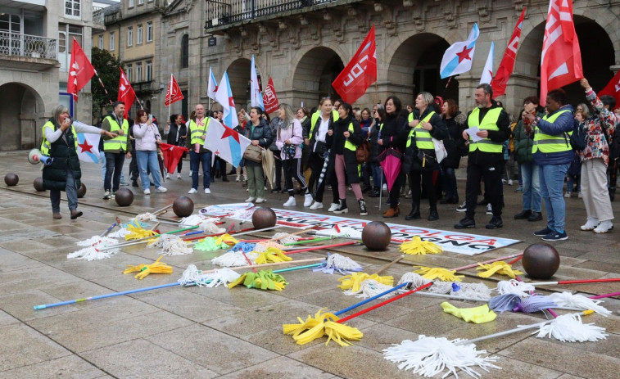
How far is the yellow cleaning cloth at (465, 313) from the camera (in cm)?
452.3
